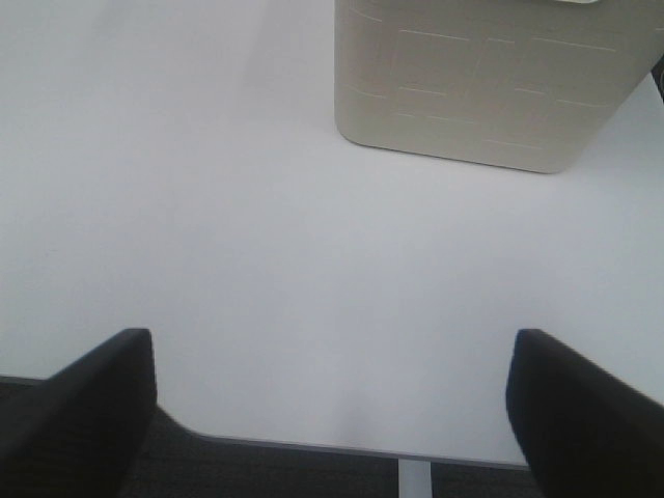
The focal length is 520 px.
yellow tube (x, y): Can't see any yellow tube.
estimated depth of the spot at <37, 327>: 35.7cm.
camera-nearest of the spot at <228, 62> and the spot at <244, 327>: The spot at <244, 327>.
